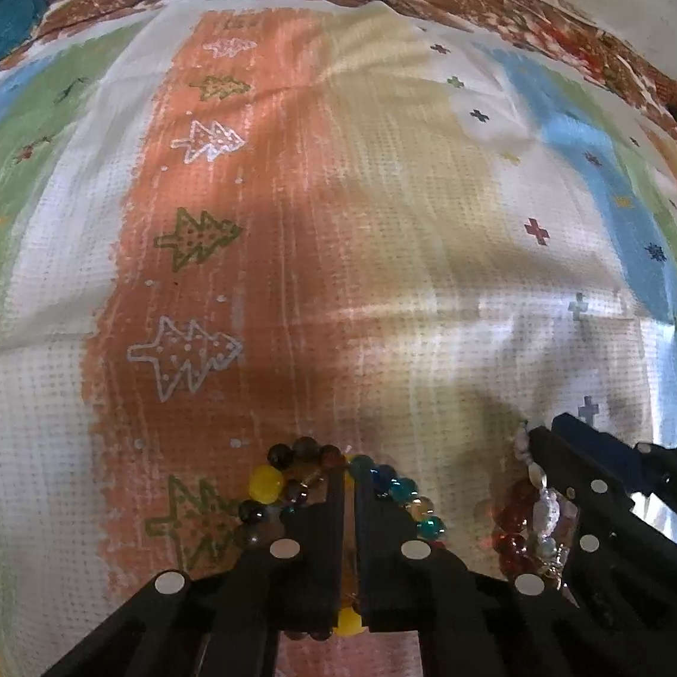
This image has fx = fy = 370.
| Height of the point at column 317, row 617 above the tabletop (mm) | 68 |
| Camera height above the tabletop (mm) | 140 |
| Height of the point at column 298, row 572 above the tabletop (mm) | 58 |
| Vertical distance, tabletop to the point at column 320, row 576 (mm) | 60 |
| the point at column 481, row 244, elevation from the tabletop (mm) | 0 |
